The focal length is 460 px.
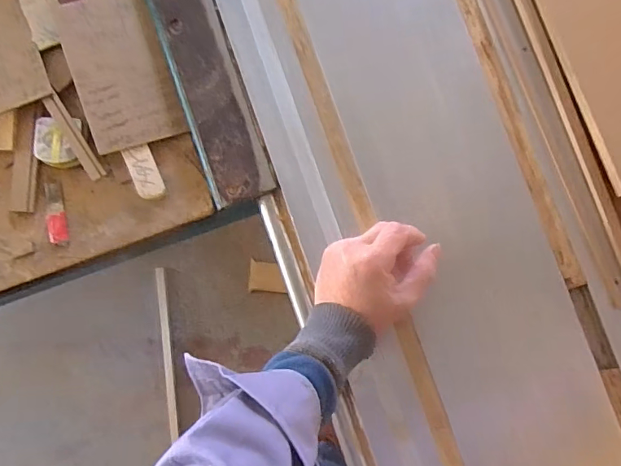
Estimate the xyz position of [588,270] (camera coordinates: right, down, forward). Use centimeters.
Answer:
(27.6, 3.9, 45.4)

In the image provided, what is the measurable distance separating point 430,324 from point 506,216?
13.3 cm

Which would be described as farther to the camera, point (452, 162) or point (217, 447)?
point (452, 162)

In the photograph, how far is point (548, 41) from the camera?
483mm

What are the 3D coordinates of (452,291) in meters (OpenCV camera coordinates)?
(0.145, 0.062, 0.466)

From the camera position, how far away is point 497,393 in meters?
0.452

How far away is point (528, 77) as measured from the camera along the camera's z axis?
0.485 m

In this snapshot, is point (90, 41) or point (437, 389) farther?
point (90, 41)

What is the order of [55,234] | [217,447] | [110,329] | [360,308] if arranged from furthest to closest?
[110,329], [55,234], [360,308], [217,447]

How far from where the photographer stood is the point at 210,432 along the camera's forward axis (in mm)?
316

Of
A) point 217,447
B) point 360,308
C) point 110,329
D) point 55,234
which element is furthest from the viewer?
point 110,329

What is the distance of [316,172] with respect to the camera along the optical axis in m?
0.496

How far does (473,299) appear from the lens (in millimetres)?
466

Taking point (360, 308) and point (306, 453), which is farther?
point (360, 308)

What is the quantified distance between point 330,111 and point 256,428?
32.7cm

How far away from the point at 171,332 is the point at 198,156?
0.894 m

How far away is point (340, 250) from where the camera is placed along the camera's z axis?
1.380ft

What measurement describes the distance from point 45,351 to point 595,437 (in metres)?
1.377

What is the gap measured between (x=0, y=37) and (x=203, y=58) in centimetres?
24.7

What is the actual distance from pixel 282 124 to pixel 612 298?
0.376 meters

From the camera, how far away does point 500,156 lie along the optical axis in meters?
0.480

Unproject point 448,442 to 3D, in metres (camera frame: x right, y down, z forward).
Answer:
(0.138, 0.211, 0.438)

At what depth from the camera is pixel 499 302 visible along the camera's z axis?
0.464m
